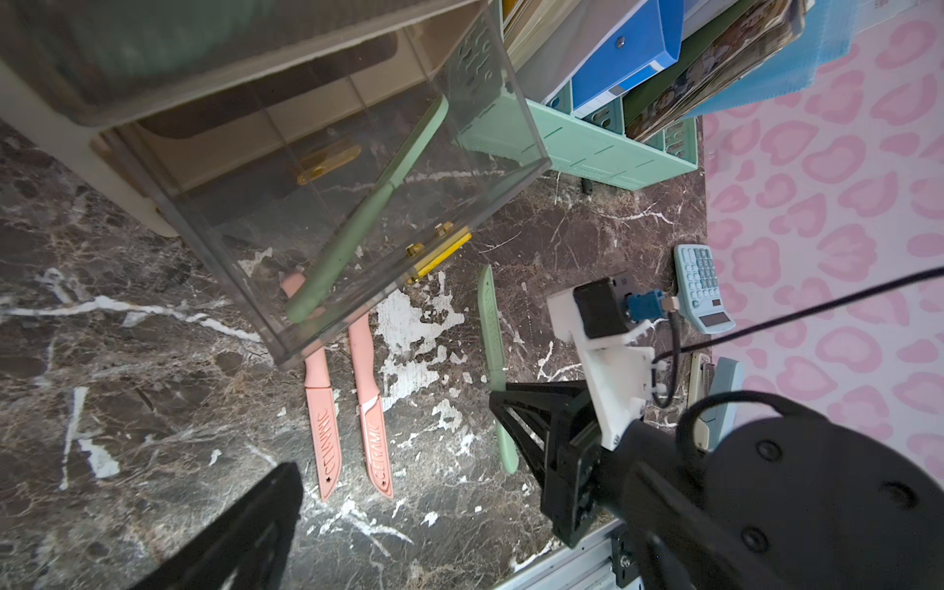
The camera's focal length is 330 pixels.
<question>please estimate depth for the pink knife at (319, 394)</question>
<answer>262 millimetres or so.</answer>
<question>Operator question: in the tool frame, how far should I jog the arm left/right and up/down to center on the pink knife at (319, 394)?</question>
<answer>You'd move 112 millimetres to the left and 97 millimetres down.</answer>
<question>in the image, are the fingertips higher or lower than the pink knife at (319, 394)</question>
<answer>The fingertips are lower in the image.</answer>
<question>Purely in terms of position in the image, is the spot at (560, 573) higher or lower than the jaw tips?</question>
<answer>In the image, the spot at (560, 573) appears lower than the jaw tips.</answer>
